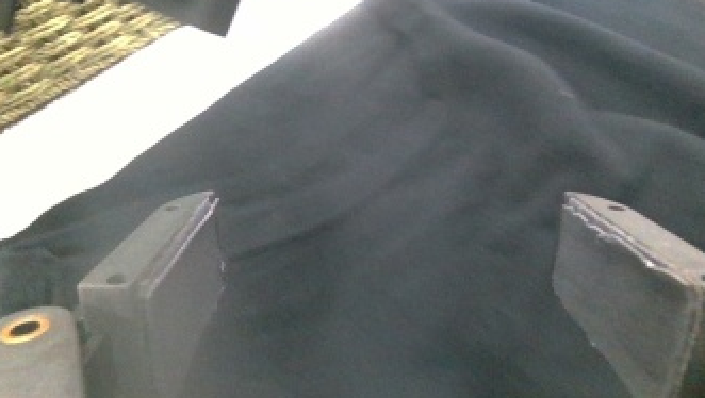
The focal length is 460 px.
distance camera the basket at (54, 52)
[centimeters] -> 26.4 cm.
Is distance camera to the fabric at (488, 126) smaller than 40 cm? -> Yes.
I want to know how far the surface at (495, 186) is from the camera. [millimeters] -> 185 mm.
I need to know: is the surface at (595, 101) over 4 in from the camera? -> Yes.
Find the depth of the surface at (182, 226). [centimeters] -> 8.9 cm.
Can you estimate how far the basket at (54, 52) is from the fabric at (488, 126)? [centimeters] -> 24.9 cm.
